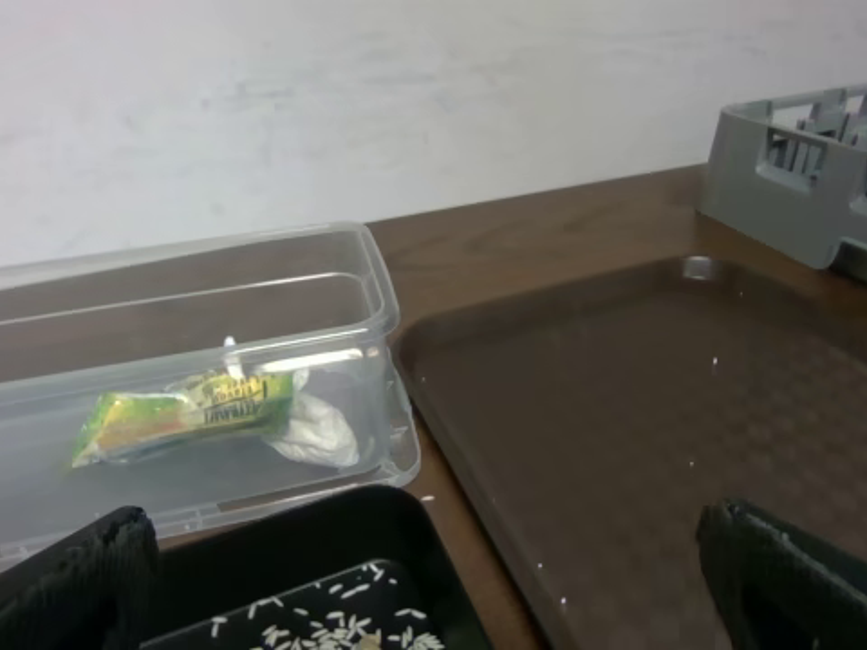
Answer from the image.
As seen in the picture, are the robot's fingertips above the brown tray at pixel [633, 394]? No
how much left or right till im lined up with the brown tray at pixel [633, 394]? Right: 13.0 cm
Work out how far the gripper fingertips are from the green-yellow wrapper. 28.7 cm
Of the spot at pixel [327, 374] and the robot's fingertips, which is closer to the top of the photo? The spot at pixel [327, 374]
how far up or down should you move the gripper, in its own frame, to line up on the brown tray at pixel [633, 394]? Down: 12.6 cm
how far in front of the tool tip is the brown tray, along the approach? 23.7 cm
